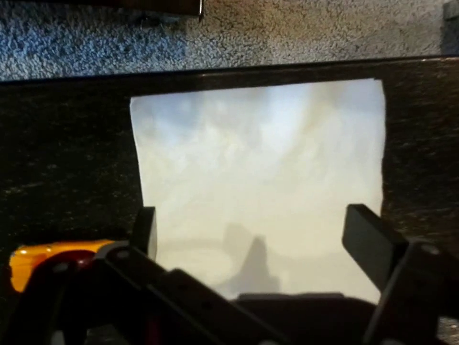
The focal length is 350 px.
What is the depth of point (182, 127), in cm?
21.6
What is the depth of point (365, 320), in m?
0.086
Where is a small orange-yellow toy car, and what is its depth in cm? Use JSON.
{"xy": [29, 255], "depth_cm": 20.0}
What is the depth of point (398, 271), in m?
0.096
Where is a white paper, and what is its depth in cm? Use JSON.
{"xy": [261, 156], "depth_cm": 22.7}
